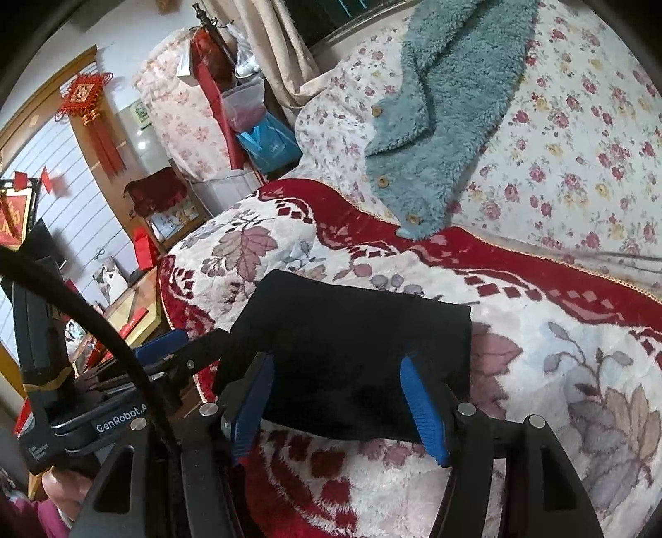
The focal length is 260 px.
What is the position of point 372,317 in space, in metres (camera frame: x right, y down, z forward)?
(0.034, 0.021, 0.218)

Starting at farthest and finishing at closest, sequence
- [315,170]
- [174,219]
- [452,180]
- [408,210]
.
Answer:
[174,219] → [315,170] → [408,210] → [452,180]

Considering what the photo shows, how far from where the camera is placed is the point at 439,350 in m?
0.180

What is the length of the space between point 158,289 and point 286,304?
831mm

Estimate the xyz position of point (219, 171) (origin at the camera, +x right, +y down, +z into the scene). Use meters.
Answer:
(-0.680, -0.728, 1.289)

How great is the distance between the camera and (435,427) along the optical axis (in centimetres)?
7.0

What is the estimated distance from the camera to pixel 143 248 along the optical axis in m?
1.222

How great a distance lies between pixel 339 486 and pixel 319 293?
0.184 meters

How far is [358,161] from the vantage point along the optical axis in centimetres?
58.1

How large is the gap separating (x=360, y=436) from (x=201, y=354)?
0.129 m

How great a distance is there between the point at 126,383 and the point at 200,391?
30.6 centimetres

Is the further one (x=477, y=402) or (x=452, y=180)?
(x=452, y=180)

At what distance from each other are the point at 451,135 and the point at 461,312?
0.358m

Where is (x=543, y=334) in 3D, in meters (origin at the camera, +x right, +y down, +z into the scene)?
(0.221, 0.043, 0.198)

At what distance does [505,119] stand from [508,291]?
308mm

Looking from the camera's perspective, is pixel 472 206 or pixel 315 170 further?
pixel 315 170

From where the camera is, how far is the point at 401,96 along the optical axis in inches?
15.86

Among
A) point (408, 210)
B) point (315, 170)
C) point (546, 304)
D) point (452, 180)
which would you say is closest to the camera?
point (546, 304)

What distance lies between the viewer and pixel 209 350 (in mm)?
146

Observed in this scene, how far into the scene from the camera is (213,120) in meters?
1.074

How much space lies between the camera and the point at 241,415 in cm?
7.6

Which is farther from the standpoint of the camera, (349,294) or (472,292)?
(472,292)

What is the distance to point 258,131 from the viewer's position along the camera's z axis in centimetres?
82.4
